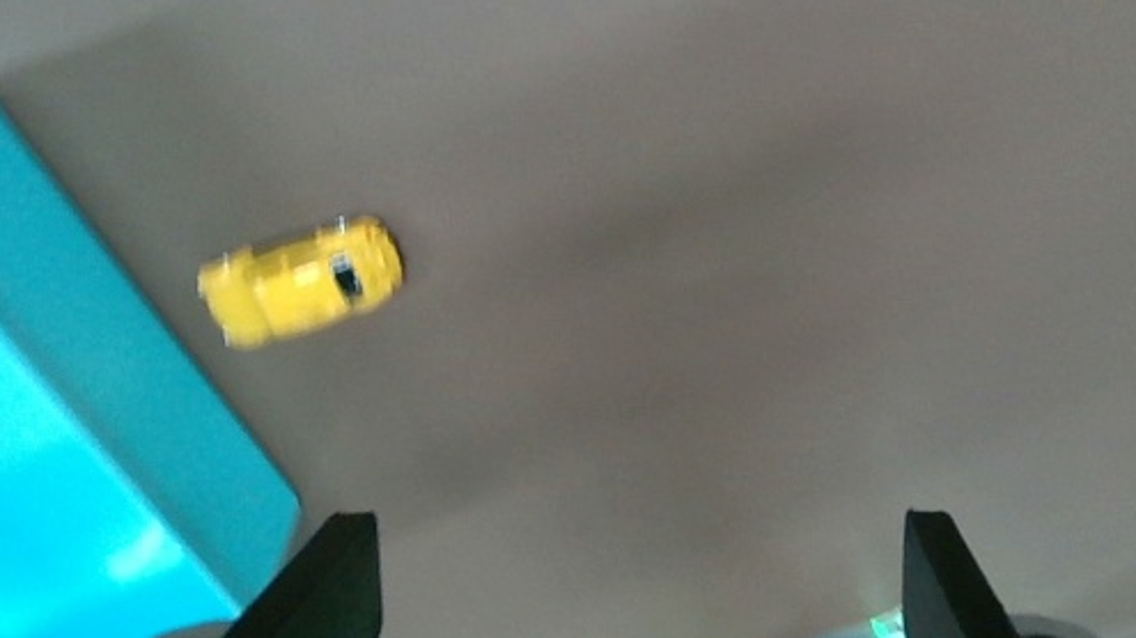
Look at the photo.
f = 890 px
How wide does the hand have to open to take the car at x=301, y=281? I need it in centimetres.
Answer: Approximately 5 cm
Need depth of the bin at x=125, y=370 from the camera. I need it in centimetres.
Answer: Approximately 45 cm
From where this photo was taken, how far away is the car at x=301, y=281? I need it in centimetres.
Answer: Approximately 47 cm
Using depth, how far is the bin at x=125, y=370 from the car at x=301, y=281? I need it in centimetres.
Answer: Approximately 10 cm
